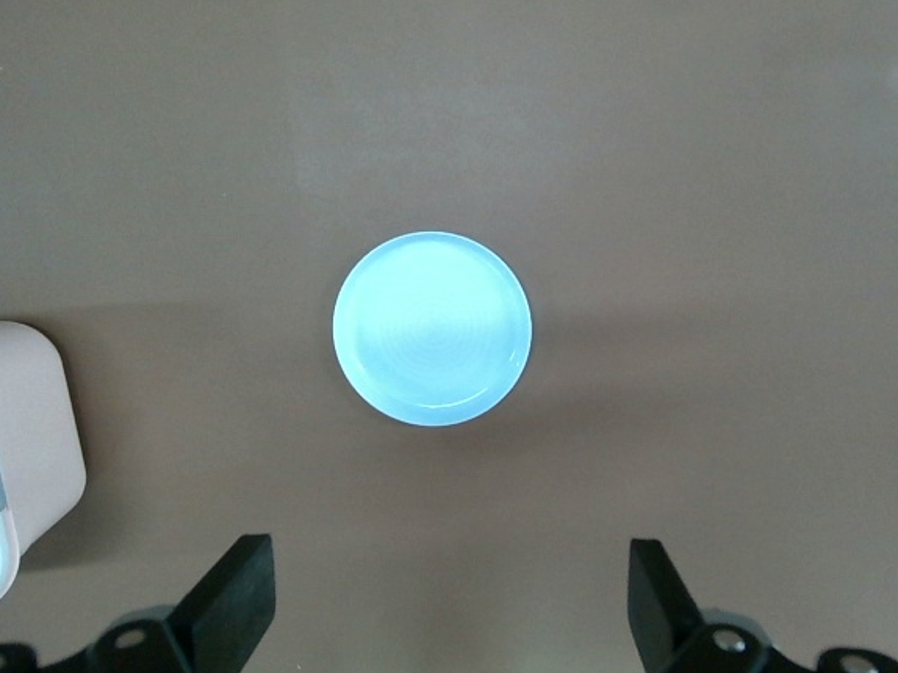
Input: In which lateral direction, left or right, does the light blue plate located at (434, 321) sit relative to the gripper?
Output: Left, I think.
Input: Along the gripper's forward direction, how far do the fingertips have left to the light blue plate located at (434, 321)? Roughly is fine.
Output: Around 0.42 metres forward.
